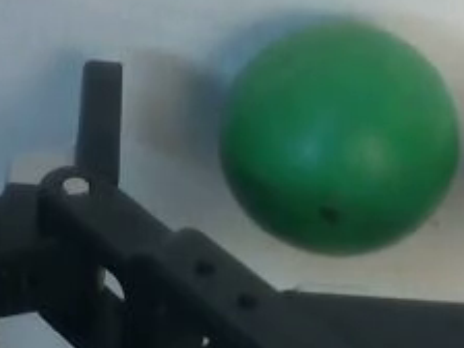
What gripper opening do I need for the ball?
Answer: 1.6 inches
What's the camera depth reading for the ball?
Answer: 8.4 inches
